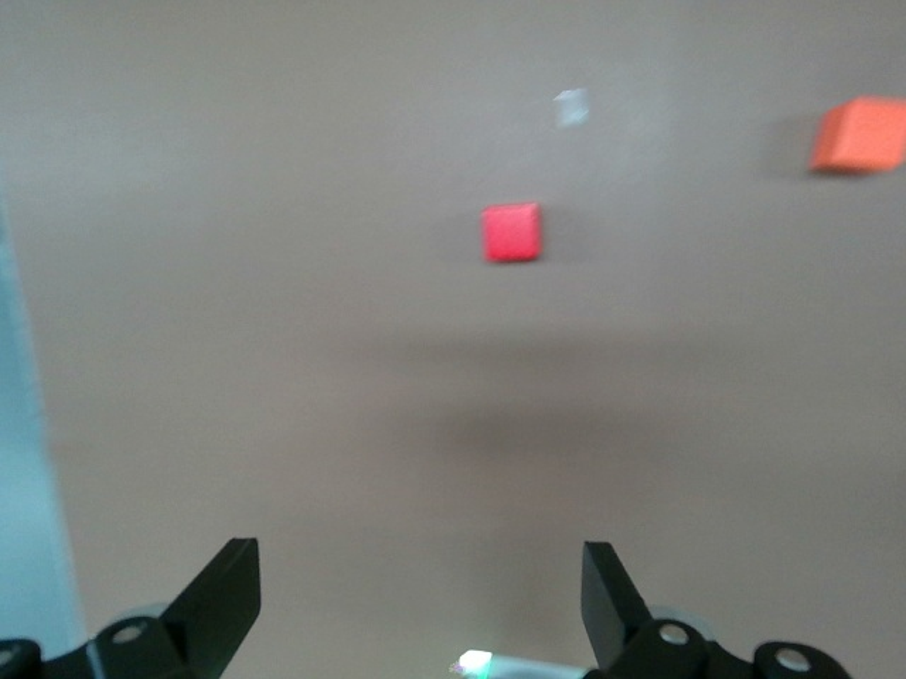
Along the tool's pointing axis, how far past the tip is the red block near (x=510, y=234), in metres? approximately 0.358 m
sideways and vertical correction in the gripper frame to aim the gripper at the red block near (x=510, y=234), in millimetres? right: 59 mm, up: 135 mm
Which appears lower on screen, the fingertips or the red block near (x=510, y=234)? the fingertips
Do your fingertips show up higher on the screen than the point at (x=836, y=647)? yes
